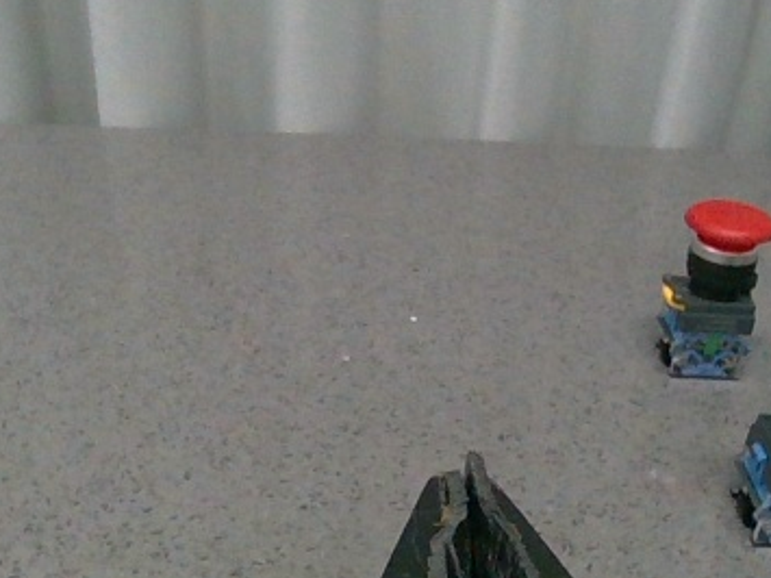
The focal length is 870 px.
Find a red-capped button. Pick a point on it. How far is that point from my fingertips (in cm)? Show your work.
Where the fingertips would meet: at (442, 493), depth ~ 10.2 cm
Red-capped button: at (730, 227), depth ~ 36.7 cm
Forward = object depth - fingertip depth = 36.7 - 10.2 = 26.5 cm
Right of the fingertips ~ 14.6 cm
Down from the fingertips ~ -5.7 cm
Distance = sqrt(forward**2 + right**2 + down**2) = sqrt(26.5**2 + 14.6**2 + (-5.7)**2) = 30.8 cm
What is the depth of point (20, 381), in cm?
38.6
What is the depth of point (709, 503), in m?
0.326
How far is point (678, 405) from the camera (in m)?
0.382
